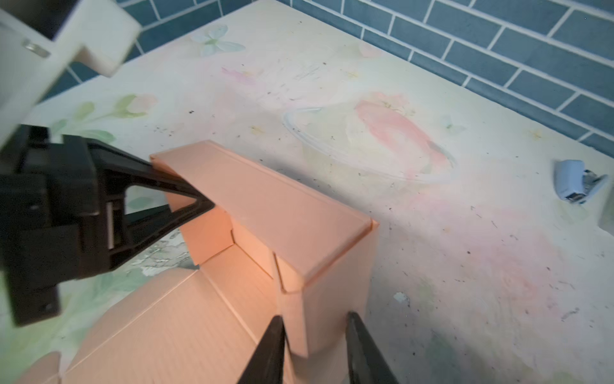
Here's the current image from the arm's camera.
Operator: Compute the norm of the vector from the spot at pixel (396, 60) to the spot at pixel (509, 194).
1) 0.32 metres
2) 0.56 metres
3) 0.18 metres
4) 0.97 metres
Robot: 1) 0.32 metres
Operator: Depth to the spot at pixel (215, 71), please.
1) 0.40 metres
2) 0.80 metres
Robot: 1) 0.40 metres
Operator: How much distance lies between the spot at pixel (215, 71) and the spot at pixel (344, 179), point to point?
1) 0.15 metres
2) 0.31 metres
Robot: 2) 0.31 metres
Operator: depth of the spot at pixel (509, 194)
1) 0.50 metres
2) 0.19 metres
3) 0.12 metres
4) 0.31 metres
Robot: 4) 0.31 metres
